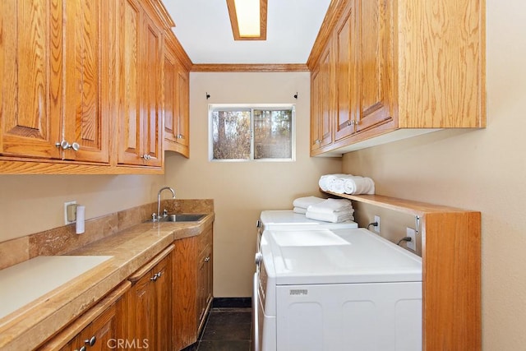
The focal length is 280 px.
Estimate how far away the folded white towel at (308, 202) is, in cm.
269.4
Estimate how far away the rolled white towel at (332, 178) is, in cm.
242.2
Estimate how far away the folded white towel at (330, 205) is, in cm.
231.8
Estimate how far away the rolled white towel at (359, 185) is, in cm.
200.0
